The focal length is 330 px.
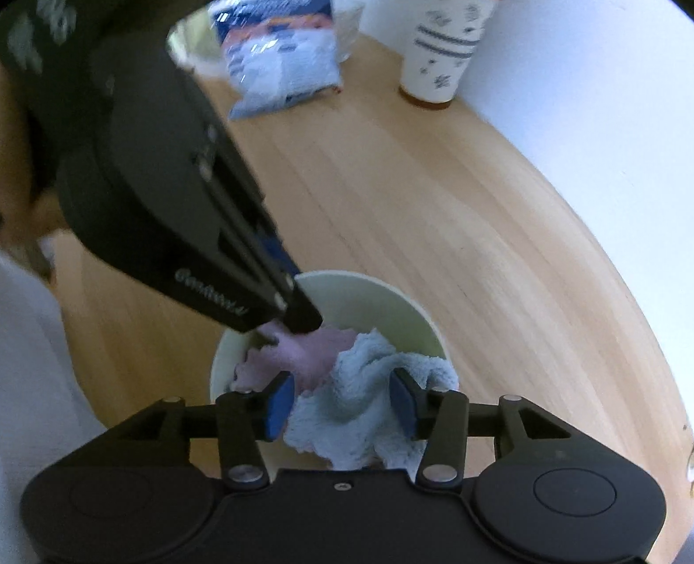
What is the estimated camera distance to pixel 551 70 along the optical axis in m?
0.23

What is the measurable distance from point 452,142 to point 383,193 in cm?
11.7

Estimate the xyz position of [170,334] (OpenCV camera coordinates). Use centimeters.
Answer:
(-13.3, 3.8, 22.2)

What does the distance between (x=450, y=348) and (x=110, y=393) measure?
10.53 inches

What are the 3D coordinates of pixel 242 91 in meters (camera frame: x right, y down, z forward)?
(-0.111, -0.208, 0.303)

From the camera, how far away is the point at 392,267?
25.6cm

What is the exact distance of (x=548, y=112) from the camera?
26.8cm

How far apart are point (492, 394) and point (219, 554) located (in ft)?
0.76

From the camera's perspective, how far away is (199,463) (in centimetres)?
18.6

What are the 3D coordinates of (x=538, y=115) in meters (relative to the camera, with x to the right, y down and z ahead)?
(0.206, -0.184, 0.281)

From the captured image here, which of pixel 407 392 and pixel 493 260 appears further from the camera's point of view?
pixel 493 260

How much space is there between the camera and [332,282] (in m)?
0.18

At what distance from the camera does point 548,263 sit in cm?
27.0

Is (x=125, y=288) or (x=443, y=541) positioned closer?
(x=443, y=541)

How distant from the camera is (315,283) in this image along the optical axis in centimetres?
18.1

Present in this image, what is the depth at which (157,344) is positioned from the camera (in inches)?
8.57

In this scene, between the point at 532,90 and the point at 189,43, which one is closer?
the point at 532,90

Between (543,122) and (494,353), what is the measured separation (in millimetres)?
254

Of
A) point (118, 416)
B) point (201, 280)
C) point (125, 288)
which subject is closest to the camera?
point (201, 280)

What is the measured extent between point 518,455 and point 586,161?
33.3 cm

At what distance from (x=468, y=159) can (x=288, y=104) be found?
205 mm

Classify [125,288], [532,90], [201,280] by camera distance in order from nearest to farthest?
[201,280], [125,288], [532,90]

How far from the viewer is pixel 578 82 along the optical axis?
0.708 ft
